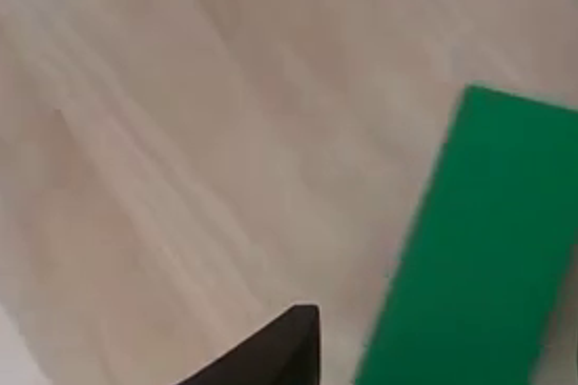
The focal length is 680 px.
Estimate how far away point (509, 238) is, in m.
0.126
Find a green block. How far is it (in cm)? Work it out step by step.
Position in the image: (457, 341)
Edges: (415, 229), (559, 284)
Span in the image = sqrt((559 - 415)^2 + (284 - 229)^2) = 154 px
True span ≈ 2.8 cm
Depth = focal length * true span / span in the image = 680 * 2.8 / 154 = 12.4 cm
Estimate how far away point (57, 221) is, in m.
0.172
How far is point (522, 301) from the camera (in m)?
0.123
